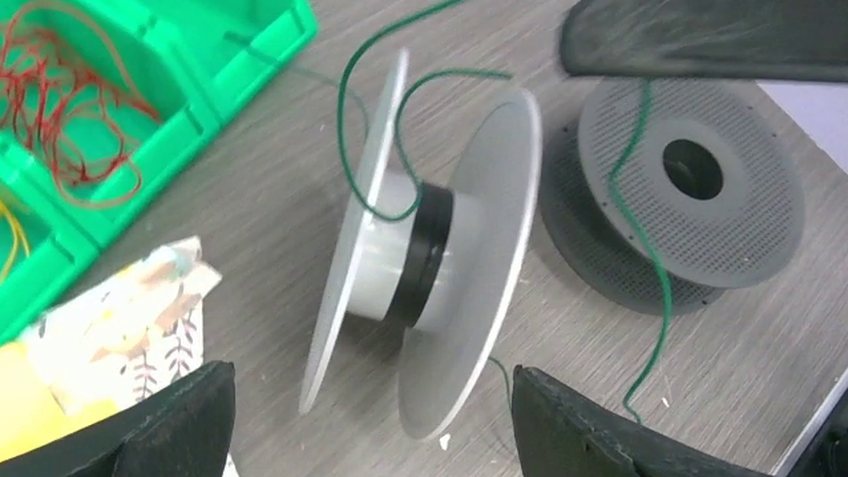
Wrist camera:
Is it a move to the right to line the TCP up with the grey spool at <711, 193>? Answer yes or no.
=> yes
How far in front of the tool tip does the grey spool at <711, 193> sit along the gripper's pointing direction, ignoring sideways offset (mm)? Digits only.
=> 281
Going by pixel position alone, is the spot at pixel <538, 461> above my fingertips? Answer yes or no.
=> no
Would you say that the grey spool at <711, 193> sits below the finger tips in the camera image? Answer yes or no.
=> no
